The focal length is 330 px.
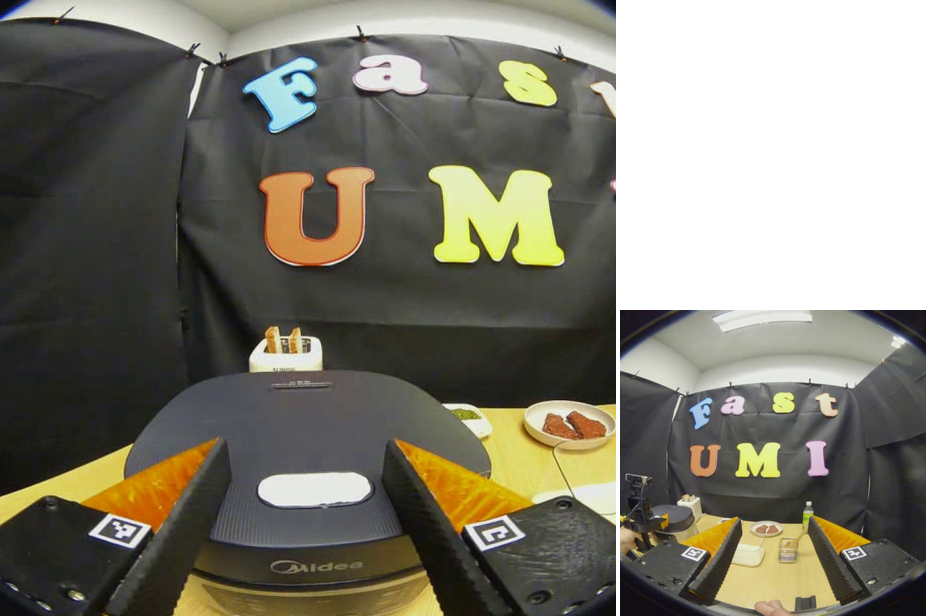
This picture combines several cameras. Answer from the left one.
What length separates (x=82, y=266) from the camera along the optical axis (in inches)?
26.46

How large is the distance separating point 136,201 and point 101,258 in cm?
20.3

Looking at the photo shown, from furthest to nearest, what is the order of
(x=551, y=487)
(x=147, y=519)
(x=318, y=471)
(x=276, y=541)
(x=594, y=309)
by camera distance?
(x=594, y=309) > (x=551, y=487) > (x=318, y=471) > (x=276, y=541) > (x=147, y=519)

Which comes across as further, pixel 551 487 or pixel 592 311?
pixel 592 311

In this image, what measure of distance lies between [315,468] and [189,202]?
91.8 cm

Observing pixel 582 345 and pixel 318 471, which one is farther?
pixel 582 345

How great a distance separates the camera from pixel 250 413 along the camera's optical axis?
0.677 ft

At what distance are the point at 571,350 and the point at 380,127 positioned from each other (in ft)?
2.75

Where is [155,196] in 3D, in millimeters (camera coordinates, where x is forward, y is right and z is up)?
(803, -438, 362)

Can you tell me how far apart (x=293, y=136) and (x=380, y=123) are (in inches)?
9.79

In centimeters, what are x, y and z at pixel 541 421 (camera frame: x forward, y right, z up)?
(45.8, 44.1, -24.3)

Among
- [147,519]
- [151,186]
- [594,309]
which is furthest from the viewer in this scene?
[151,186]

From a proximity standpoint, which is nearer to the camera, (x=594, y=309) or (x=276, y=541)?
(x=276, y=541)

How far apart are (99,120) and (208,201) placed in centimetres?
46.8

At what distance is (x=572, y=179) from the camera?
0.58m

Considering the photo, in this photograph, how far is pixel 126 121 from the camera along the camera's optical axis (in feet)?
2.25

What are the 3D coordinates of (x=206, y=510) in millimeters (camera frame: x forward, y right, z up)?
(98, -41, -89)

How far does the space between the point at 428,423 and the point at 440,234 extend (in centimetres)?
65.3

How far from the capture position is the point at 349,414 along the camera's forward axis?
0.20m

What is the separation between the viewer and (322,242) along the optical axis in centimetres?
79.8

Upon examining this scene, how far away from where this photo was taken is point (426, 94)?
690 millimetres

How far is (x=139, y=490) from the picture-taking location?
0.292 feet

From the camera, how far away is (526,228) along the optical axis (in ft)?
2.11
